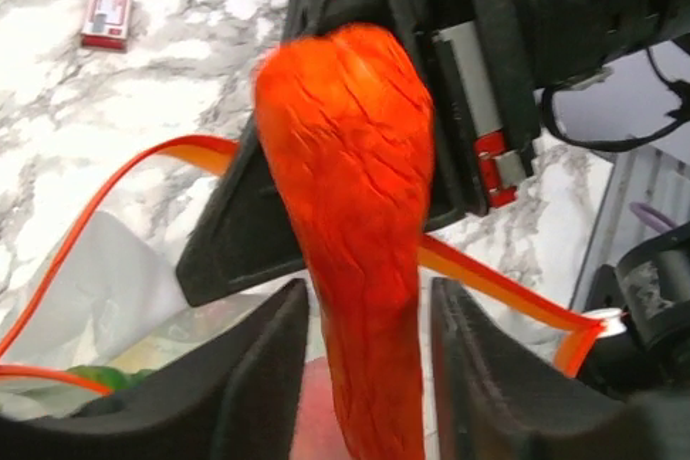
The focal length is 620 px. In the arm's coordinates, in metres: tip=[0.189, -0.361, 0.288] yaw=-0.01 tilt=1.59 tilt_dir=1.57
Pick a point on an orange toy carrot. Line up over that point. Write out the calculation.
Orange toy carrot: at (341, 92)
Spot straight below the gripper: (368, 291)
Error right in the image: about -0.018 m
Error up in the image: about 0.014 m
Image right, in the arm's axes = (cos(yaw), sin(yaw)) = (cos(-0.01), sin(-0.01)) = (1.000, -0.010)
Image up, in the arm's axes = (-sin(yaw), cos(yaw)) = (0.010, 1.000)
Move = error right * image right + error up * image up = -0.018 * (1.000, -0.010) + 0.014 * (0.010, 1.000) = (-0.018, 0.014) m
New position = tip + move = (0.189, -0.361) + (-0.018, 0.014) = (0.171, -0.347) m
Length of the move = sqrt((-0.018)^2 + 0.014^2) = 0.023 m
Already lined up (within 0.02 m)? 0.023 >= 0.02, so no
